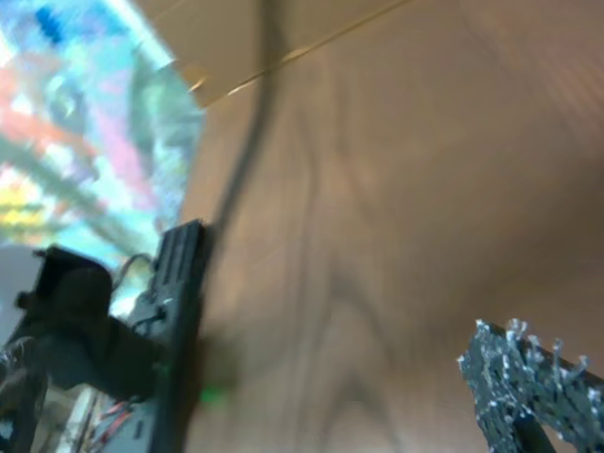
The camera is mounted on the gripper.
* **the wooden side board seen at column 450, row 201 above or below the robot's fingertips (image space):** above
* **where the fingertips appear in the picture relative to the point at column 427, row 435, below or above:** above
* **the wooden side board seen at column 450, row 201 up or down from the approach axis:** down
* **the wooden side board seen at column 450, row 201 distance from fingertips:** 0.333 meters
